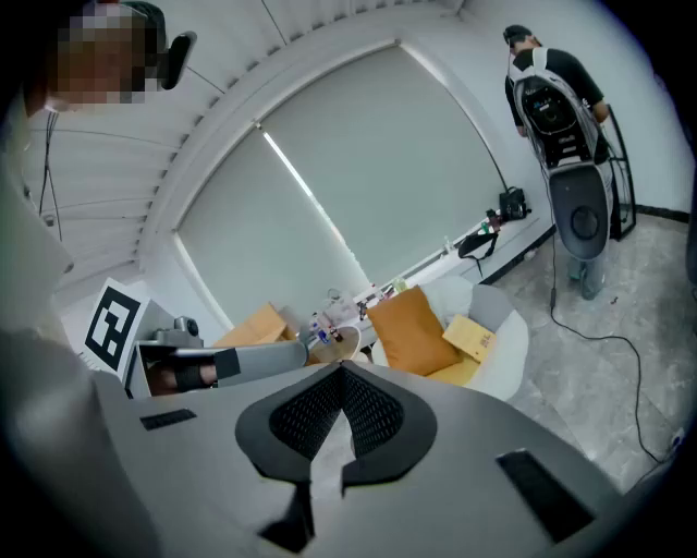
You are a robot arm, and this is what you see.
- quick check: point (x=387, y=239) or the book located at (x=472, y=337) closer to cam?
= book located at (x=472, y=337)
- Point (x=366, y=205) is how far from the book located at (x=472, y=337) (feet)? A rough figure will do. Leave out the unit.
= 4
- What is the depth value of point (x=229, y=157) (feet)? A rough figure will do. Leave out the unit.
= 4
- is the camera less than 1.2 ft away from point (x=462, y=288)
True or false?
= False
